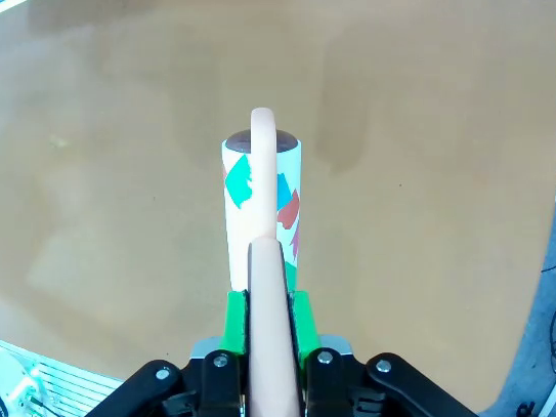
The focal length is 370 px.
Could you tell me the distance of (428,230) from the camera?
38.3cm

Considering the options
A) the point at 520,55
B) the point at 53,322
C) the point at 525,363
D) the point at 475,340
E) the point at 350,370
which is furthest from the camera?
the point at 525,363

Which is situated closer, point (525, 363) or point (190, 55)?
point (190, 55)

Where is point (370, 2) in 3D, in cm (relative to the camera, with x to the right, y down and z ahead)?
(9.4, -21.3, 33.4)

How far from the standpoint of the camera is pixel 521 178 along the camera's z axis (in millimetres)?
351

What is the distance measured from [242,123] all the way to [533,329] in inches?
58.18

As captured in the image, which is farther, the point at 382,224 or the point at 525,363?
the point at 525,363

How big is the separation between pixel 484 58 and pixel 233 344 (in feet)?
1.227

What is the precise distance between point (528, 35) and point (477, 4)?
0.068 m

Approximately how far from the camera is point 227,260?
0.431 meters

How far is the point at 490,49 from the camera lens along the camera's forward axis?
1.060 feet

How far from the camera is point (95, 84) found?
40.2 cm

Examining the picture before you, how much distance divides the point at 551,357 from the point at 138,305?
5.465 ft

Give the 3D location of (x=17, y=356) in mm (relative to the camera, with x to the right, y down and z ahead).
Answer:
(-632, 348, 688)

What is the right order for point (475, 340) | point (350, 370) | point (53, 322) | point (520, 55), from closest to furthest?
point (350, 370), point (520, 55), point (475, 340), point (53, 322)

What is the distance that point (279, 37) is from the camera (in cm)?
35.8

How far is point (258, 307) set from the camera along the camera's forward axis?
5.37 inches

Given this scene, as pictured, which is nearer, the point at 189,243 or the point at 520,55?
the point at 520,55

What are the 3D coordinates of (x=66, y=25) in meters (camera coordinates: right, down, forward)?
(-0.275, -0.244, 0.387)

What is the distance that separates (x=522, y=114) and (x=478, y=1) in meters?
0.131

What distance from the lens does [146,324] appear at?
477mm

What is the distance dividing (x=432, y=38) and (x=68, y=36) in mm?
436

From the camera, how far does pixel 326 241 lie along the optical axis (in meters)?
0.405
